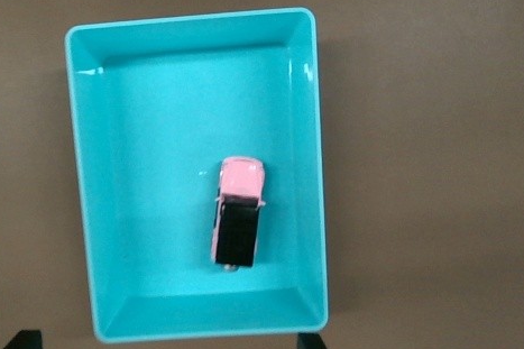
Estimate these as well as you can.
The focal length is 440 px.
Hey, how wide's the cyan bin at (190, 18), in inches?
9.6 inches.
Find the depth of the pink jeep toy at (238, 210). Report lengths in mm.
480 millimeters.
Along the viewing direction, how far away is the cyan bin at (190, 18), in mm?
411 millimeters.
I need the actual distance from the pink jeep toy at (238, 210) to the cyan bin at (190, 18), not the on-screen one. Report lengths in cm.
20.5 centimeters.
